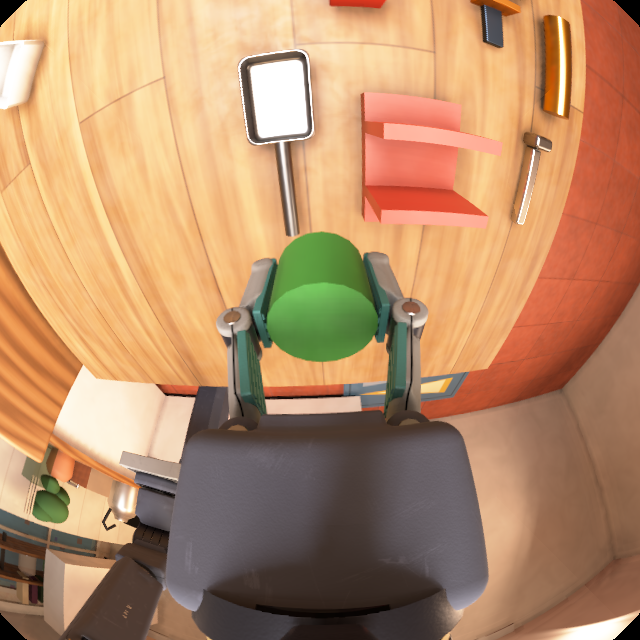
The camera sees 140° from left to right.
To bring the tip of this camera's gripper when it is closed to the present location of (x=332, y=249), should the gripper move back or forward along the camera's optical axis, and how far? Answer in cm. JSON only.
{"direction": "back", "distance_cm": 2.0}

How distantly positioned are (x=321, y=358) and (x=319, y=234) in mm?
61

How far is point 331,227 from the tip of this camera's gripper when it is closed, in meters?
0.187

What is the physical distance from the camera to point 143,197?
0.250 m

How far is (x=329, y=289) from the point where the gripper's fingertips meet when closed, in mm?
38

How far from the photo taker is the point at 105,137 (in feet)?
0.604

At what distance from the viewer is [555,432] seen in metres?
2.063

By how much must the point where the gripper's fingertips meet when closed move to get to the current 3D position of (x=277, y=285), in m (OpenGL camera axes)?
(-0.019, -0.002, 0.026)

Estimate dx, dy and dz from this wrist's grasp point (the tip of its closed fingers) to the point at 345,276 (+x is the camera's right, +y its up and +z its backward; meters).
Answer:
(0.009, 0.000, 0.034)

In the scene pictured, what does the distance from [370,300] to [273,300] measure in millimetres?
39

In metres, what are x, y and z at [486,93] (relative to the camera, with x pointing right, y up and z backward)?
(0.183, 0.249, -0.167)

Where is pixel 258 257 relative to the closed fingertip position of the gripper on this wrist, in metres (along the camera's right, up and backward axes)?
(-0.080, 0.063, -0.188)

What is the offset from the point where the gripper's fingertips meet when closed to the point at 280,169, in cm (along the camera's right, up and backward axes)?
(-3.9, 13.0, -8.9)

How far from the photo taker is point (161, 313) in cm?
38.7

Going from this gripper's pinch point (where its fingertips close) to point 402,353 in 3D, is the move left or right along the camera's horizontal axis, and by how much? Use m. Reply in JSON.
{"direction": "right", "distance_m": 0.027}

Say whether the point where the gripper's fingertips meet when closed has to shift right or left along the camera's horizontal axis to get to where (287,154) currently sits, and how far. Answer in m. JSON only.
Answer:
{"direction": "left", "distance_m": 0.032}

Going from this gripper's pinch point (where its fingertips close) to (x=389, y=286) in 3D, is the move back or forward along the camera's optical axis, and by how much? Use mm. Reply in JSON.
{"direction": "back", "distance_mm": 24}

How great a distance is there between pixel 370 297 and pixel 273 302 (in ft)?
0.129

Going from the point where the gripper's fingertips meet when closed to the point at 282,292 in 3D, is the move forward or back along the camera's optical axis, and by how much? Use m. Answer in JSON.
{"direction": "back", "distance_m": 0.034}

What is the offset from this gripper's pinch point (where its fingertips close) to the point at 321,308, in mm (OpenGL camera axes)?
(0, -13, 31)
